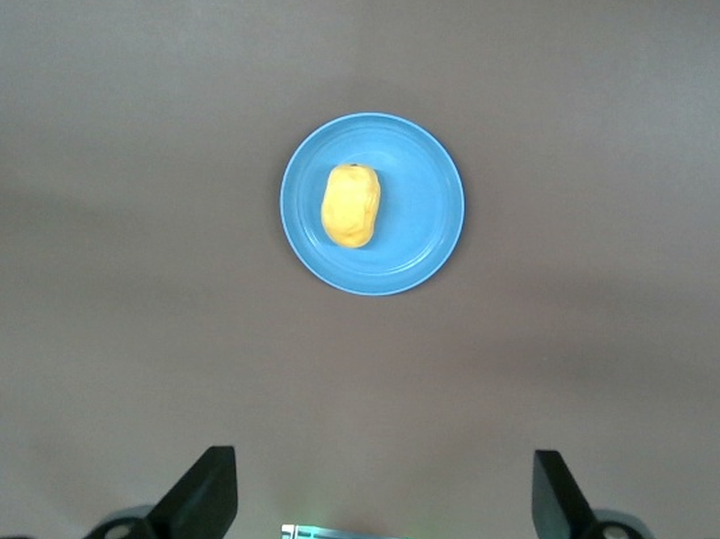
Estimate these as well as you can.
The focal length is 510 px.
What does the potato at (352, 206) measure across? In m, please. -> 0.056 m
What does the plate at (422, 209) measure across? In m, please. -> 0.200 m
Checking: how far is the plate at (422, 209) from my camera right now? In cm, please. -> 56.7 cm
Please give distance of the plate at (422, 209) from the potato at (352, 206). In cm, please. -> 8.7 cm
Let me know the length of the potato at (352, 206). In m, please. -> 0.086 m
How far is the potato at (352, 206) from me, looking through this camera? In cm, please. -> 51.8 cm
